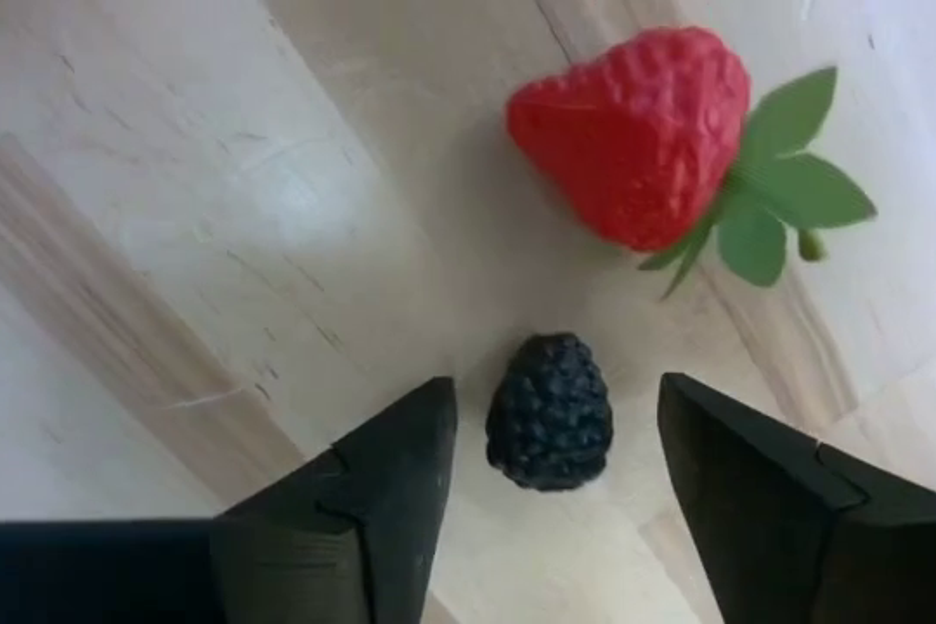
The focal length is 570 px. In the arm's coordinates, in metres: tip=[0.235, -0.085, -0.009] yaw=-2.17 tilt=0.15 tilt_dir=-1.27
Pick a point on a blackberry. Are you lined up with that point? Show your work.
Blackberry: at (550, 413)
Spot straight below the gripper: (569, 405)
Offset right in the picture: about -0.004 m
Offset up in the picture: about 0.003 m
Picture right, in the arm's axes = (cos(yaw), sin(yaw)) = (cos(-2.17), sin(-2.17)) = (-0.564, -0.826)
Picture up, in the arm's axes = (-sin(yaw), cos(yaw)) = (0.826, -0.564)
Move = offset right * picture right + offset up * picture up = -0.004 * (-0.564, -0.826) + 0.003 * (0.826, -0.564) = (0.005, 0.002) m
New position = tip + move = (0.235, -0.085) + (0.005, 0.002) = (0.240, -0.083) m
Distance to move = sqrt(0.005^2 + 0.002^2) = 0.005 m
Lined up (within 0.02 m)? 0.005 < 0.02, so yes
